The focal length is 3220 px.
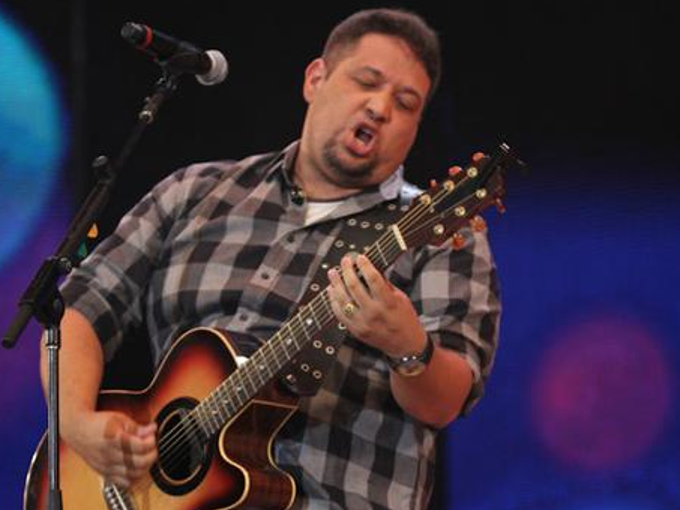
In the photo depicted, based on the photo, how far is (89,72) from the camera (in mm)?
12997

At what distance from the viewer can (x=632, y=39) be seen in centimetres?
1354

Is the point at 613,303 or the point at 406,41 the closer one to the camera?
the point at 406,41

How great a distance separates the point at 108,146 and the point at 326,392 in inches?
252

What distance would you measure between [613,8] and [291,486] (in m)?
7.58

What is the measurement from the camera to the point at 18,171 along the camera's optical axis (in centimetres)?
1322

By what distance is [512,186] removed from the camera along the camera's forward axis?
529 inches

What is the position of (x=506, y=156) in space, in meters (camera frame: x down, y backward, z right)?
(-0.19, -6.14, 0.32)

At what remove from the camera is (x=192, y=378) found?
6.44 m

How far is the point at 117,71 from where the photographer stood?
41.9ft

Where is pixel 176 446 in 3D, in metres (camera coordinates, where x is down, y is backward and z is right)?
(0.38, -6.42, -0.33)

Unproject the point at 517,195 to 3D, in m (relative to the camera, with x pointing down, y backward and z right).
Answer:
(-0.25, -13.44, 0.74)

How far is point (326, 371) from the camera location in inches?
243

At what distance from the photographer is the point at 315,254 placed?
21.9 ft

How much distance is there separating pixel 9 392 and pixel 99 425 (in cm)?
648

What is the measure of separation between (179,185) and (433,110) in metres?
5.72

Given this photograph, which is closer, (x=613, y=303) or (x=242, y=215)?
(x=242, y=215)

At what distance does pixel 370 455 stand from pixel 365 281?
25.6 inches

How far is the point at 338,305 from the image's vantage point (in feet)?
19.3

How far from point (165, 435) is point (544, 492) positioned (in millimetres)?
6970
